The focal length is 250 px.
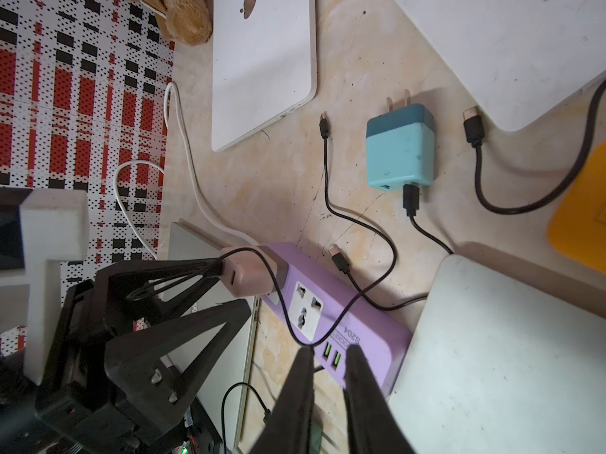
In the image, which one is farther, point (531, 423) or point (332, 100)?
point (332, 100)

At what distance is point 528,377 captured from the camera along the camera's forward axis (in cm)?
11.7

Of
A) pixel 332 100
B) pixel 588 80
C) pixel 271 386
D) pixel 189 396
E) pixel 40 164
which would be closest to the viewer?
pixel 588 80

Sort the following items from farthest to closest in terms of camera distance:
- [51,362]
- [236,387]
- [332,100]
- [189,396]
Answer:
1. [236,387]
2. [332,100]
3. [189,396]
4. [51,362]

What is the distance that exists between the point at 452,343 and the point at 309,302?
0.103 metres

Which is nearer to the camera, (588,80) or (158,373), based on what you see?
(588,80)

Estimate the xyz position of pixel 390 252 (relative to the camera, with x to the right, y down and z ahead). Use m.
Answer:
(0.067, 0.018, 0.187)

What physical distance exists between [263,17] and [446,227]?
0.308 m

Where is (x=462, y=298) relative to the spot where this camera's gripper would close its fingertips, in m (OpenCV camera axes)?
(0.083, -0.011, 0.044)

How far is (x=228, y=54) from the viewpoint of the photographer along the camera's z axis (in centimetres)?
36.7

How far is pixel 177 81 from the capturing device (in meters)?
0.575

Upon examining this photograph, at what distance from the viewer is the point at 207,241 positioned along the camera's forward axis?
0.403 m

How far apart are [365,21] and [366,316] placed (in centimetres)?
22.6

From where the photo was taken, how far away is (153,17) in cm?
60.9

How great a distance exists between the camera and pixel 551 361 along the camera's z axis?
0.362 ft

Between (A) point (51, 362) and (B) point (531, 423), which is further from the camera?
(A) point (51, 362)

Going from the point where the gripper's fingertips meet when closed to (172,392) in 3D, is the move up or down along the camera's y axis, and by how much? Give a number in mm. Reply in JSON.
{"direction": "down", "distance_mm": 47}

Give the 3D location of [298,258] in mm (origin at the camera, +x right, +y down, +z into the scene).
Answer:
(-3, 27, 239)

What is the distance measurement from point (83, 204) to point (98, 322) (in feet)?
0.230

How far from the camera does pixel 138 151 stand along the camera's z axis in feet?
2.053

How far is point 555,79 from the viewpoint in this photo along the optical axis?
11.2cm

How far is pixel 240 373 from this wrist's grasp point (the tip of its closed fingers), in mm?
265

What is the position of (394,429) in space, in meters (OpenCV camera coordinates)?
(0.023, 0.047, 0.062)

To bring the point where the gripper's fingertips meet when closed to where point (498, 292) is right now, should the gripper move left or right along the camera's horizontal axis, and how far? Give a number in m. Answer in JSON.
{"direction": "right", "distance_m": 0.095}

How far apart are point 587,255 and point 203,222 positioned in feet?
1.452

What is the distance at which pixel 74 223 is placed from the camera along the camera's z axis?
13.8 centimetres

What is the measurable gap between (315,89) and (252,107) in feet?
0.333
